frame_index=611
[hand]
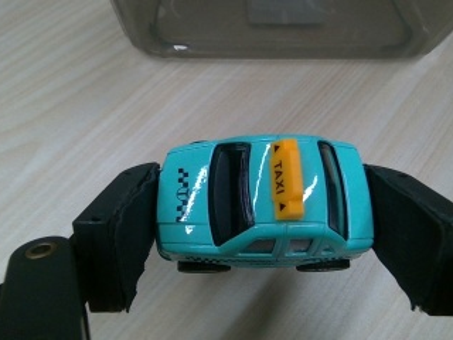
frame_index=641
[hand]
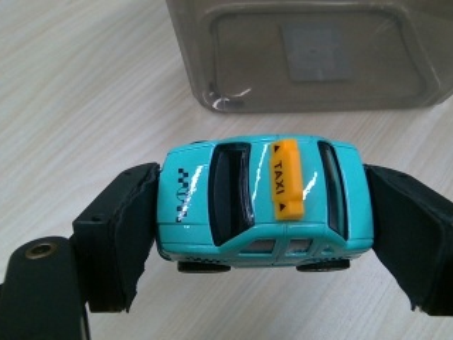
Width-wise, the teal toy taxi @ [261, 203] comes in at 3.6 centimeters.
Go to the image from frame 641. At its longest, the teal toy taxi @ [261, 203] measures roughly 6.0 centimeters.
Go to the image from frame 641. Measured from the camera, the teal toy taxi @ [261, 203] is 7.7 centimeters away.
